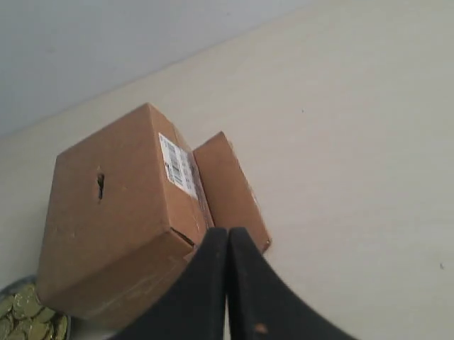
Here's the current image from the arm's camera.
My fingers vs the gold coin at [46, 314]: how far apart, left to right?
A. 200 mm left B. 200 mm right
A
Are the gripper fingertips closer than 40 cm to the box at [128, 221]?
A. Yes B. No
A
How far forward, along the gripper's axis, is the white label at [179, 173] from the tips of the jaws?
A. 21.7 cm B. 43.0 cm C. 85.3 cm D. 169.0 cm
A
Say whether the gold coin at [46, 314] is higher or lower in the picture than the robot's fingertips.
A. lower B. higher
A
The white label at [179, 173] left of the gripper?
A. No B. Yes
B
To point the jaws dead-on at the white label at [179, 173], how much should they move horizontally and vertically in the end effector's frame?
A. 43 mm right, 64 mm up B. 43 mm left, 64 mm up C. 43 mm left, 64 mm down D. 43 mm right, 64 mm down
C
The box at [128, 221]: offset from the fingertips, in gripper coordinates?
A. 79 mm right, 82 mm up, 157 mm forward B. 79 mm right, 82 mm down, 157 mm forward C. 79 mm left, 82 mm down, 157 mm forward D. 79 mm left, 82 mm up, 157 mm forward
C
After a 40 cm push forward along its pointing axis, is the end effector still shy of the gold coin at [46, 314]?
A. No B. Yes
A
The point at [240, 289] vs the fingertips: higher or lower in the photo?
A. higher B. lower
B
